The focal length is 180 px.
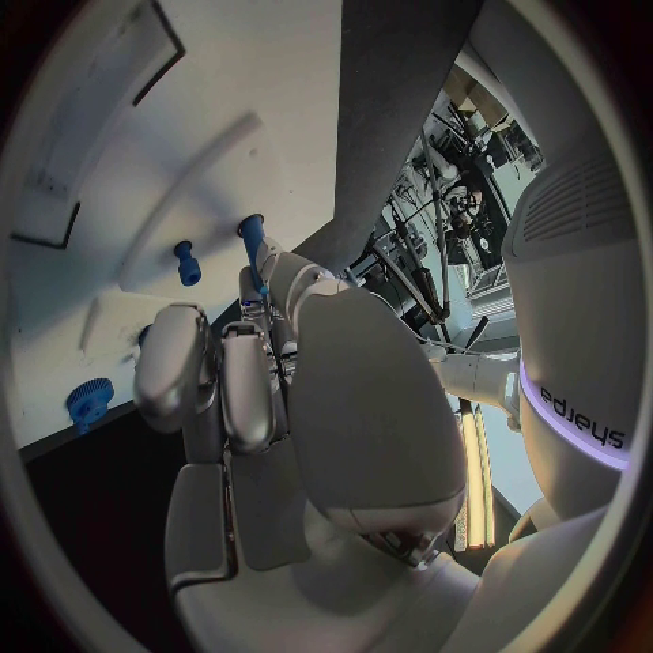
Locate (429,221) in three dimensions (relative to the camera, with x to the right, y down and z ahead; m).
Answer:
(1.623, -1.266, 2.312)

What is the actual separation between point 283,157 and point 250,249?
0.175 ft

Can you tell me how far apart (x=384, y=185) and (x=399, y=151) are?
0.064 m

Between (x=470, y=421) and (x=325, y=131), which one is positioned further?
(x=470, y=421)

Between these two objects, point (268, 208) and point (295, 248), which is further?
point (295, 248)

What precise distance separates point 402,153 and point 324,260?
22.4 cm

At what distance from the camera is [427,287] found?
60.5cm

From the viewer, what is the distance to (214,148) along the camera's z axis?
0.061m

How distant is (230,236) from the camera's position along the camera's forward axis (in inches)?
4.62

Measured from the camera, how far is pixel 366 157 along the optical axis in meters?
0.150

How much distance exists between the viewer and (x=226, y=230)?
110 mm

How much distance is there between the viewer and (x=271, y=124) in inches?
2.79

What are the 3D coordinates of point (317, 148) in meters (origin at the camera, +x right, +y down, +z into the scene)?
(-0.003, -0.101, 0.107)

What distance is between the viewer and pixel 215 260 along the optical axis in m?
0.127

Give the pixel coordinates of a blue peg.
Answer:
(250, 241)

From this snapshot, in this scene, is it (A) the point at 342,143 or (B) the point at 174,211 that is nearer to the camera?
(B) the point at 174,211

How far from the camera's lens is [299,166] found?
0.112m

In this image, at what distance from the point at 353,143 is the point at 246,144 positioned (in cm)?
9.7
